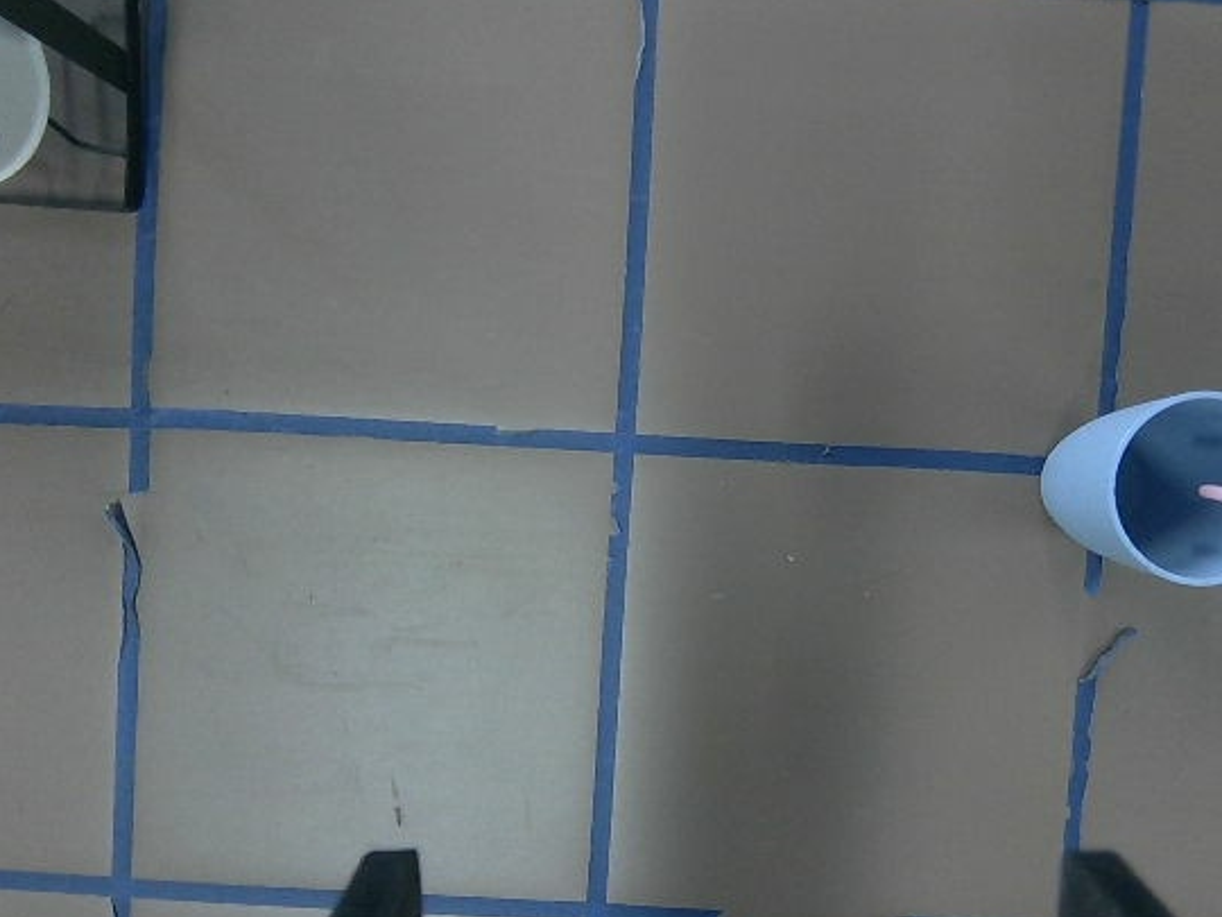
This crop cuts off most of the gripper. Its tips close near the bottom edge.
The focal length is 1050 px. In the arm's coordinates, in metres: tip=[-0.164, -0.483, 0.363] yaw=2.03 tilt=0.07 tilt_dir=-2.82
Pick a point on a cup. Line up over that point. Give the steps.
Cup: pixel (1150, 494)
Where the gripper would land: (670, 587)
Error right in the picture ≈ 0.240 m
Error up in the picture ≈ 0.044 m
Picture right, in the arm's axes = (cos(yaw), sin(yaw)) = (cos(2.03), sin(2.03)) = (-0.443, 0.896)
Picture up, in the arm's axes = (-sin(yaw), cos(yaw)) = (-0.896, -0.443)
Move = error right · picture right + error up · picture up = 0.240 · (-0.443, 0.896) + 0.044 · (-0.896, -0.443) = (-0.146, 0.196) m
Goal = tip + move = (-0.164, -0.483) + (-0.146, 0.196) = (-0.310, -0.287) m
Distance to move = √((-0.146)² + 0.196²) = 0.244 m
Lined up already (within 0.02 m)? 0.244 ≥ 0.02, so no
